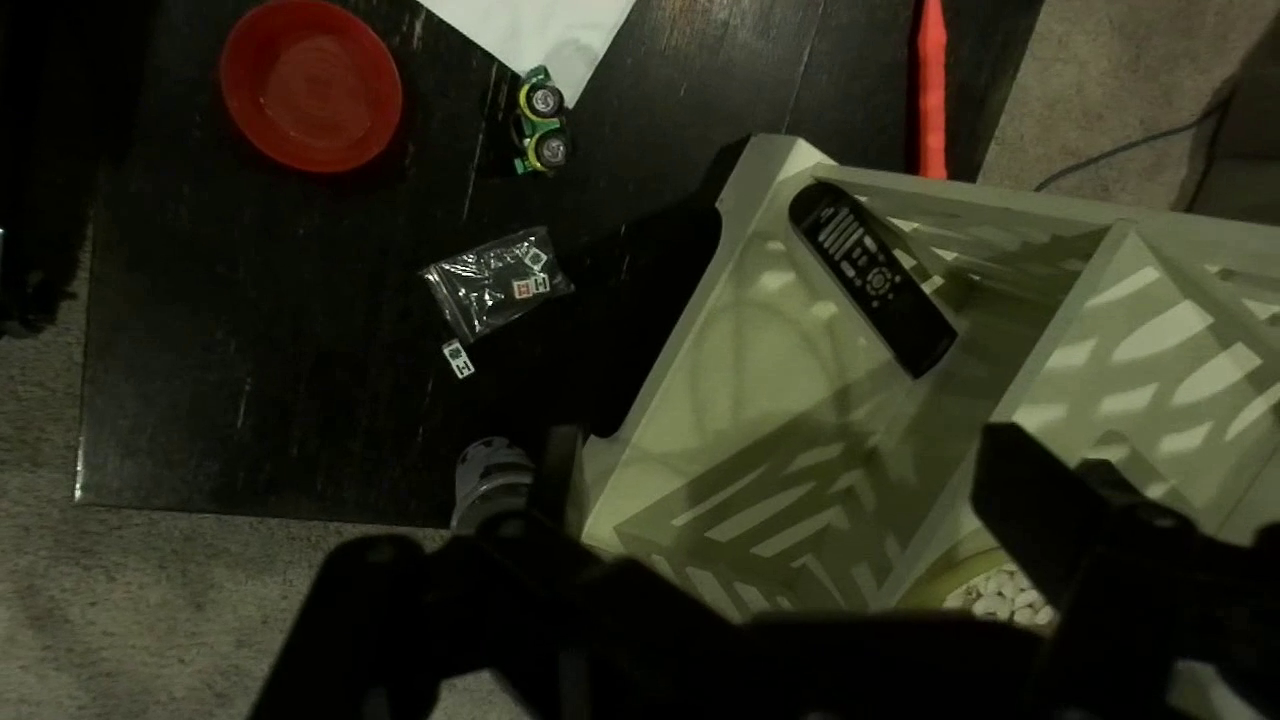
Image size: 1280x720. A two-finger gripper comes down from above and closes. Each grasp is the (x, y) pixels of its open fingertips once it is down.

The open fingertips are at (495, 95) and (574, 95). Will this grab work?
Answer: Yes

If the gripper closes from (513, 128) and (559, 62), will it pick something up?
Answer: No

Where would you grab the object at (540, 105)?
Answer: [[497, 85], [574, 159]]

